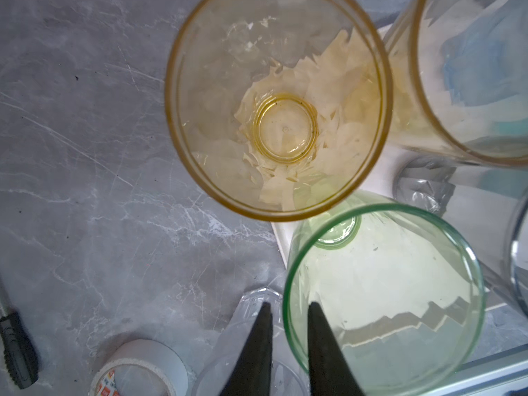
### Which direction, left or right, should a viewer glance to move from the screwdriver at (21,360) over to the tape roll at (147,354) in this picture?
right

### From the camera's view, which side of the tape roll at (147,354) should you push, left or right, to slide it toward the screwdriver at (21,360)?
right

